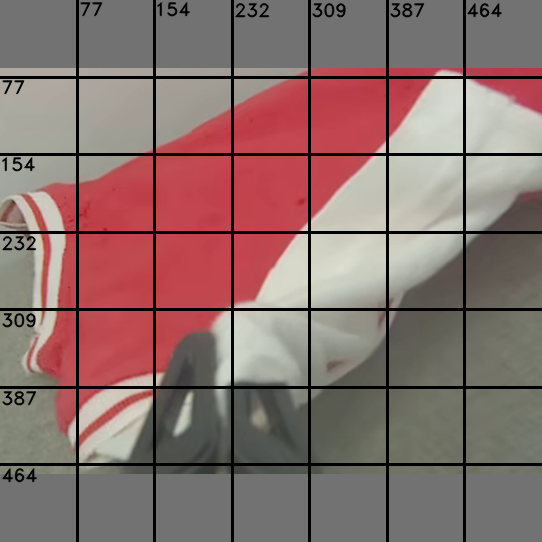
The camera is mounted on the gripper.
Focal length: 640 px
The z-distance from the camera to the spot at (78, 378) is 217 mm.
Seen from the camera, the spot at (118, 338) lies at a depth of 225 mm.
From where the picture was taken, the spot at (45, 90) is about 416 mm away.
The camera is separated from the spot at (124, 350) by 219 mm.
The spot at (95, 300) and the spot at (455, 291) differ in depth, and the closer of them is the spot at (455, 291).
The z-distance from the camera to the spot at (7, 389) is 241 mm.
